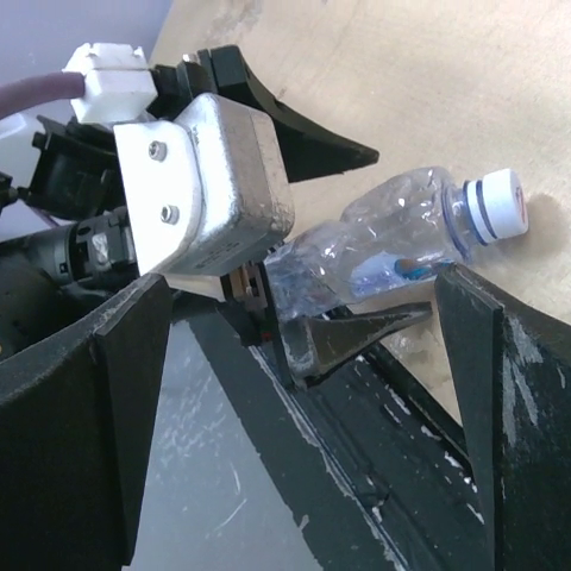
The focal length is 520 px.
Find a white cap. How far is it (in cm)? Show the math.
Position in the image: (497, 207)
Edge pixels: (469, 213), (523, 199)
Span in the image = sqrt((523 - 469)**2 + (213 - 199)**2) = 56 px
Physical span ~ 2.6 cm
Distance from the camera = focal length * physical span / span in the image = 520 * 2.6 / 56 = 24.1 cm
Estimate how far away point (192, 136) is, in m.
0.153
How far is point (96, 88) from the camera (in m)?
0.140
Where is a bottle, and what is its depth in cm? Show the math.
Position in the image: (416, 226)
Edge pixels: (378, 187), (410, 284)
Span in the image = sqrt((410 - 378)**2 + (284 - 187)**2) = 102 px
Physical span ~ 5.7 cm
Distance from the camera = focal length * physical span / span in the image = 520 * 5.7 / 102 = 29.1 cm
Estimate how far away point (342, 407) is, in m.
0.333
